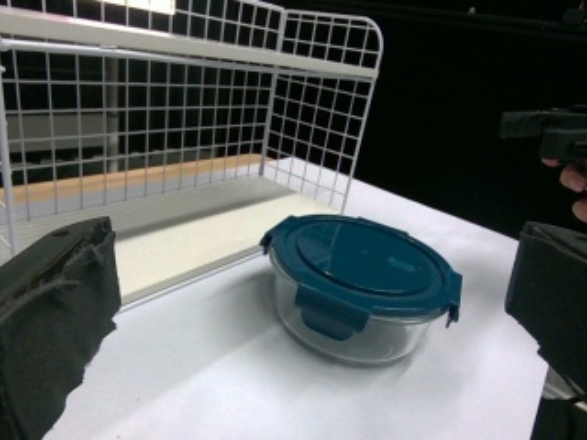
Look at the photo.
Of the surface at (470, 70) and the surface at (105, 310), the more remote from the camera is the surface at (470, 70).
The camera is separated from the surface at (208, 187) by 53.3 centimetres.
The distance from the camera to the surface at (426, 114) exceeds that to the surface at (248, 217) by 40.9 centimetres.
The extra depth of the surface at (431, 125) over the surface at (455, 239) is 31.0 centimetres.
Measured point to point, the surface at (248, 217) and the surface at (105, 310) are 39.1 centimetres apart.
